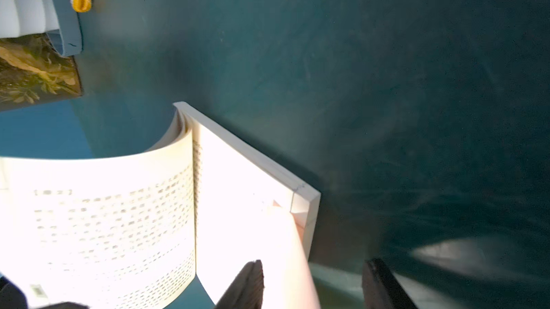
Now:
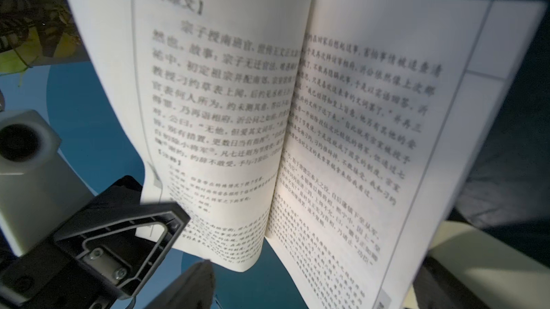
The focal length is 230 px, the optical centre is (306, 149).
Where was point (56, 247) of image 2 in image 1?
out of view
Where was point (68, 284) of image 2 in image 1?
out of view
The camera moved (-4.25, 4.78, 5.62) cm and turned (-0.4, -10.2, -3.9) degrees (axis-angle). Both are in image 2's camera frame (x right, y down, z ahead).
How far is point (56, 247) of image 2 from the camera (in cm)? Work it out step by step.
Match in image 1: out of view, so can't triangulate
Depth by eye: about 14.5 cm
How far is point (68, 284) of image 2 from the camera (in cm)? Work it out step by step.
Match in image 1: out of view, so can't triangulate
Depth by eye: about 14.8 cm
